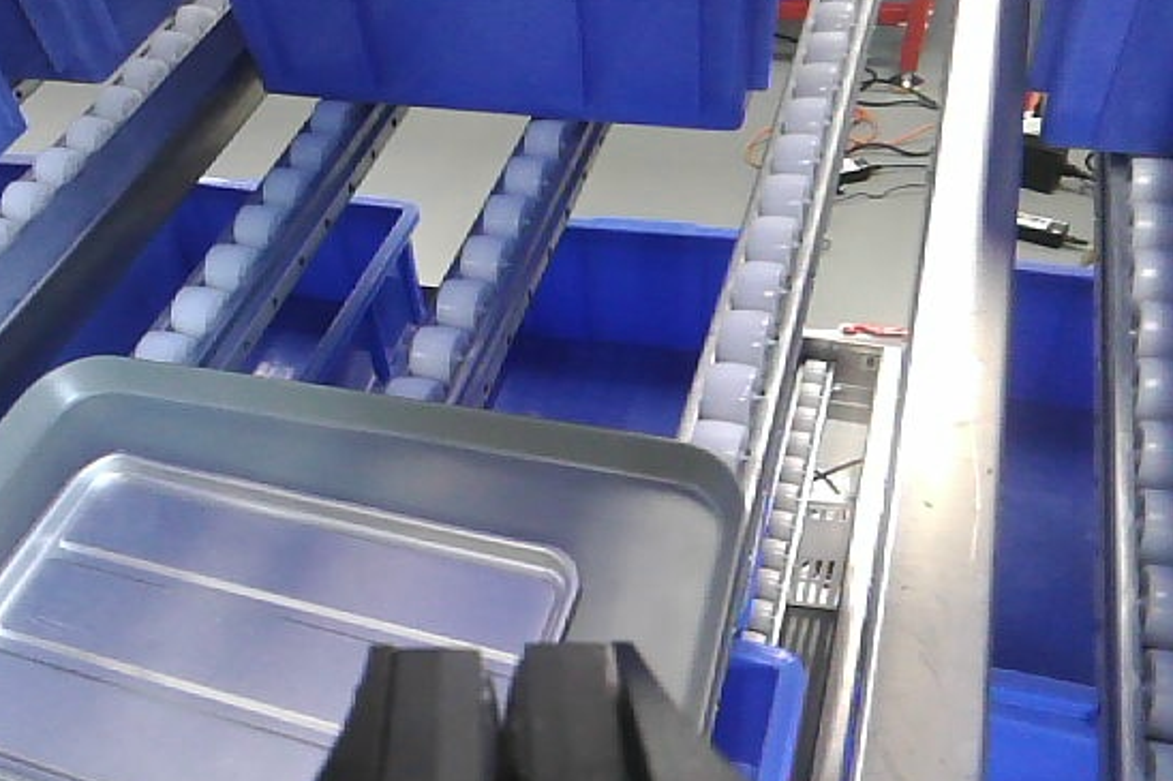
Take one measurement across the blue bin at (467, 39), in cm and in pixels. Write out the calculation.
Physical size ≈ 31.6 cm
Opposite edges: (249, 39), (771, 39)
Size in pixels = 771 - 249 = 522 px
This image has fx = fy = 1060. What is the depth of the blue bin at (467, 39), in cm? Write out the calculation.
Depth = focal length * physical size / size in pixels = 1060 * 31.6 / 522 = 64.2 cm
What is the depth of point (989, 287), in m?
0.446
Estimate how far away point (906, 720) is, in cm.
30.9
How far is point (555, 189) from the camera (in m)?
0.600
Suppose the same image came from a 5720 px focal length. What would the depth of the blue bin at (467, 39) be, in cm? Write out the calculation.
Depth = focal length * physical size / size in pixels = 5720 * 31.6 / 522 = 346.3 cm
